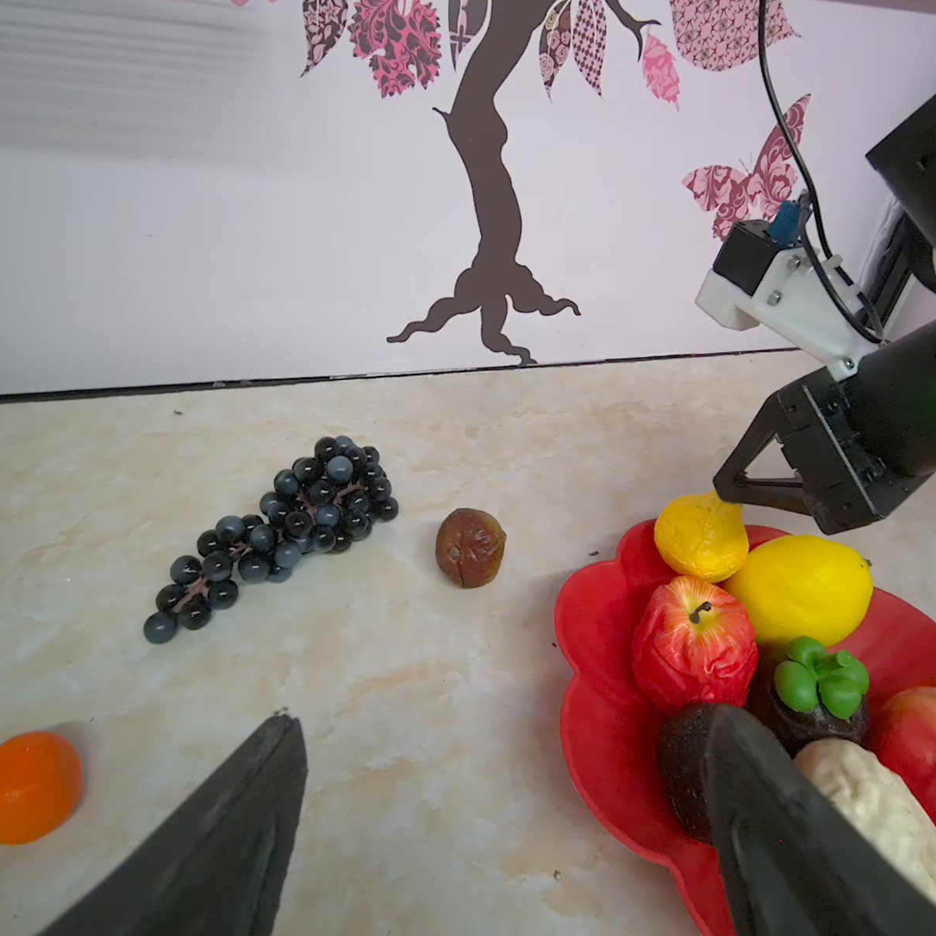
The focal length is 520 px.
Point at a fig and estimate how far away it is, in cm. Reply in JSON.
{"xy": [472, 537], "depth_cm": 35.8}
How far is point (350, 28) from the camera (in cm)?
46.3
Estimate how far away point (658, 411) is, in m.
0.592
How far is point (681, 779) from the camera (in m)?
0.247
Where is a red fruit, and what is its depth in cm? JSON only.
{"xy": [696, 654], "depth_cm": 27.7}
